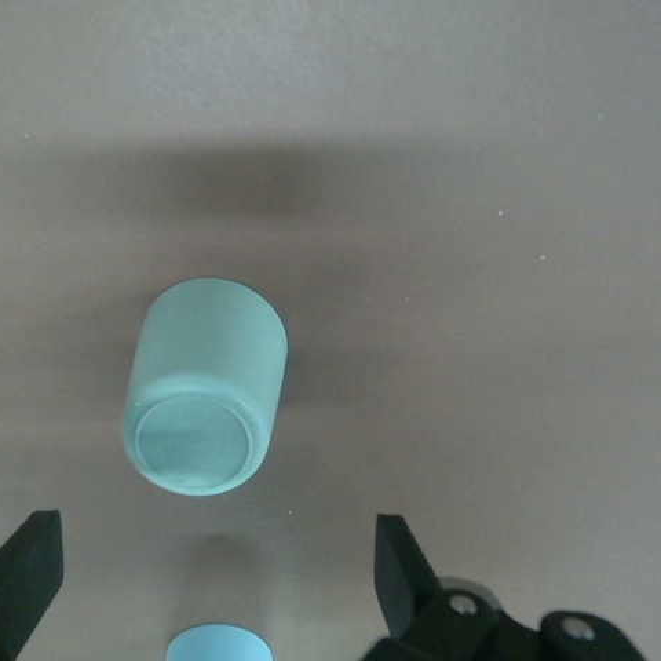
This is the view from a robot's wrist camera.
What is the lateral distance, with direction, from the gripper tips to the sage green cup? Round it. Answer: Left 0.01 m.
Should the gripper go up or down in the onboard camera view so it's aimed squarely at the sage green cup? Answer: Up.
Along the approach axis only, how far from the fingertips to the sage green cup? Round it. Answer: Around 0.03 m.
